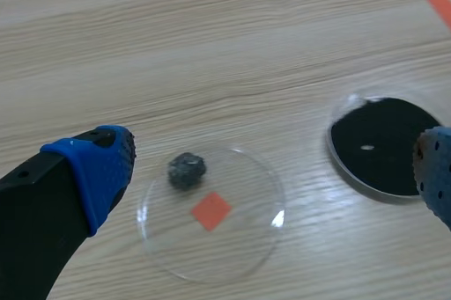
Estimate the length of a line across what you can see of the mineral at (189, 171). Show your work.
True size ≈ 2.4 cm
Edges: (167, 171), (205, 171)
Size in pixels = 205 − 167 = 38 px
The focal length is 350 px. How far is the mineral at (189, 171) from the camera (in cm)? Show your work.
Depth = focal length × true size / size in pixels = 350 × 2.4 / 38 = 22.1 cm
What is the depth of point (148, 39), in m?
0.308
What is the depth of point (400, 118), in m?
0.245
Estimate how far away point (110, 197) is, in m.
0.100
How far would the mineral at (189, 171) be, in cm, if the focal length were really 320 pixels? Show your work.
Depth = focal length × true size / size in pixels = 320 × 2.4 / 38 = 20.2 cm
